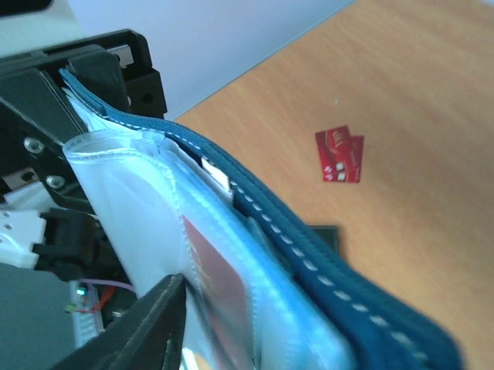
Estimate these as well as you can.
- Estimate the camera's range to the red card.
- 47.2 cm
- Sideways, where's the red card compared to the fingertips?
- right 14.4 cm
